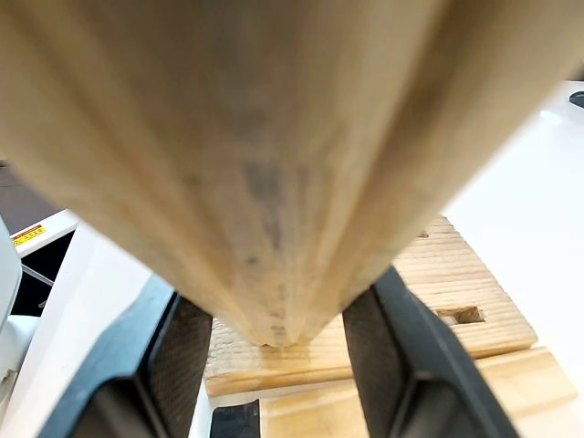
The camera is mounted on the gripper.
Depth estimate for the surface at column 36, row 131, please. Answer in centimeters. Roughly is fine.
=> 4 cm
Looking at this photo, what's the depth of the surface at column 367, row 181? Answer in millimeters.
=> 45 mm
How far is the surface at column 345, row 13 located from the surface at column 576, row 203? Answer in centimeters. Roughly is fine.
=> 48 cm
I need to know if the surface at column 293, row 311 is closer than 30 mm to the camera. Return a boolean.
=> false
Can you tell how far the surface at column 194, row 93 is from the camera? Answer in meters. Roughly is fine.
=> 0.03 m
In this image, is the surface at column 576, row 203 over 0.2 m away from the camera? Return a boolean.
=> true
